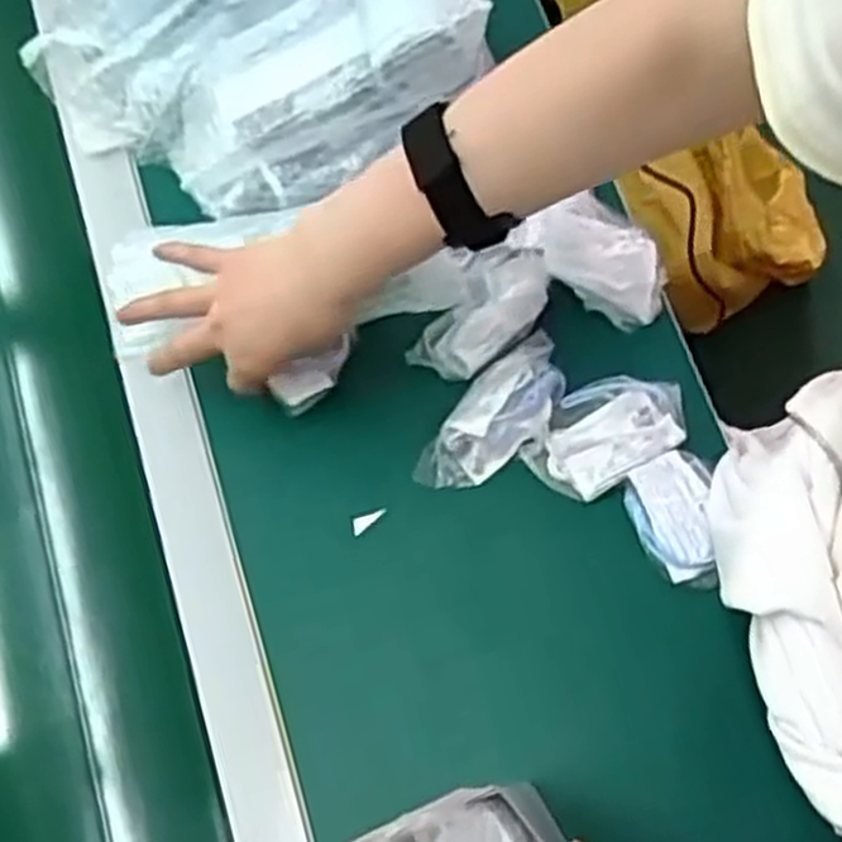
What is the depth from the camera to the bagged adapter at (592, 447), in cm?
59.7
